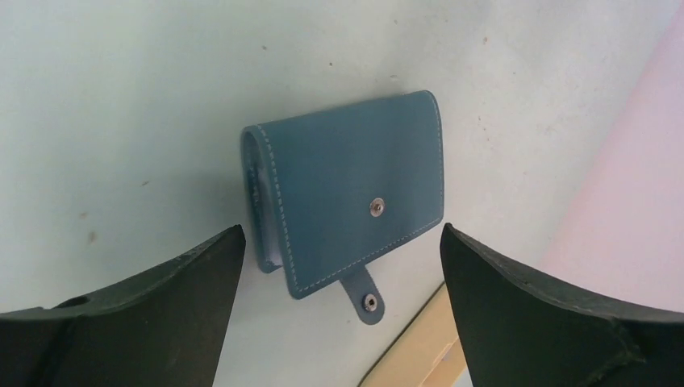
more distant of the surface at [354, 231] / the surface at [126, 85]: the surface at [354, 231]
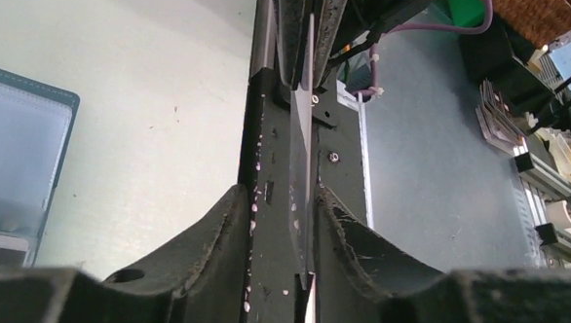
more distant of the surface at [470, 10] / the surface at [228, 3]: the surface at [470, 10]
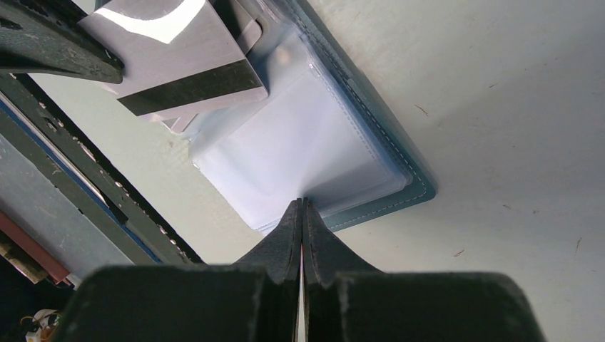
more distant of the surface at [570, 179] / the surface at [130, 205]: the surface at [130, 205]
